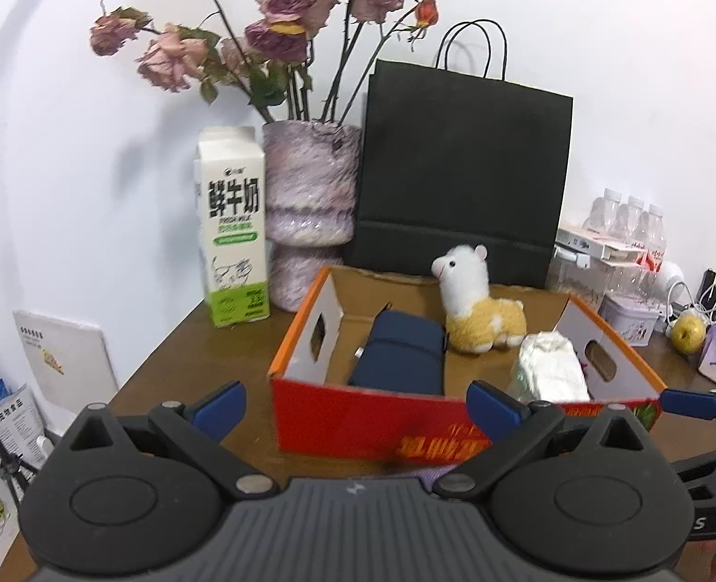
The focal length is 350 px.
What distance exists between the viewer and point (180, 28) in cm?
22.9

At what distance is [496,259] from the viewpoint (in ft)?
1.33

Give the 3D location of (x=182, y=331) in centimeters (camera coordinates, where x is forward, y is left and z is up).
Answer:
(37.8, 21.2, -4.8)

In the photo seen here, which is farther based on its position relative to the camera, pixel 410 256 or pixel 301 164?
pixel 410 256

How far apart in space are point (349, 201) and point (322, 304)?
5.26 inches

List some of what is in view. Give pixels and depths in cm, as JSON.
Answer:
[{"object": "green-and-white milk carton", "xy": [232, 230], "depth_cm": 36.3}, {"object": "white booklet", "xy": [62, 355], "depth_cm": 64.8}, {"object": "plain white wall", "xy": [104, 175], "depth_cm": 49.3}, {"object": "tall black paper bag", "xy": [460, 184], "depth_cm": 38.2}, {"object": "brown wooden table", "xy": [182, 360], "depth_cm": 32.6}, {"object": "open cardboard box", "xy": [396, 425], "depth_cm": 21.0}]

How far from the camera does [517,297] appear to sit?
0.40m

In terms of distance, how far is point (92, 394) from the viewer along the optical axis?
0.69 metres

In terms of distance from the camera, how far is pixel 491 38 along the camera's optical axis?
15.49 inches

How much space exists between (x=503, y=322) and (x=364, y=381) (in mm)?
196

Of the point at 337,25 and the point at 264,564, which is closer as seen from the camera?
the point at 264,564

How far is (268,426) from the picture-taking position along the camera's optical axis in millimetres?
257

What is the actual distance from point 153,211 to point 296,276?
0.32 meters

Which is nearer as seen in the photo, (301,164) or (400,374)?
(400,374)

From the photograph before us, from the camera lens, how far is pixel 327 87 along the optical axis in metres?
0.44

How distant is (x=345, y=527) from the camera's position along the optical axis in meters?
0.05

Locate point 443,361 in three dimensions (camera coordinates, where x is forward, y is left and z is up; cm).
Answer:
(28.9, -7.4, -6.0)

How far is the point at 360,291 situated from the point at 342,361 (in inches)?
3.94
